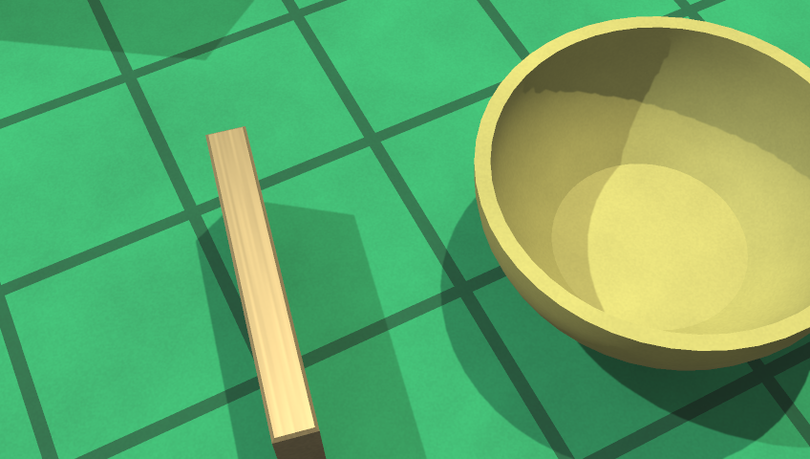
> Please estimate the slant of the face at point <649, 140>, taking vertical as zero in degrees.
Around 48 deg.
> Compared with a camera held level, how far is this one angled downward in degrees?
Around 58 deg.
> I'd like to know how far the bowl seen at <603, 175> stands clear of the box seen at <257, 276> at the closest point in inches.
Around 2.0 in.
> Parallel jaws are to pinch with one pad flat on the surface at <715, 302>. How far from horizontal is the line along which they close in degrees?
Around 90 deg.
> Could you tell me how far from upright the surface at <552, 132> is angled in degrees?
Around 34 deg.
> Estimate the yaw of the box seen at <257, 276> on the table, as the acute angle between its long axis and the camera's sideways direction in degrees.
Around 75 deg.
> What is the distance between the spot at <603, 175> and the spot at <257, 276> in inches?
Around 4.3 in.
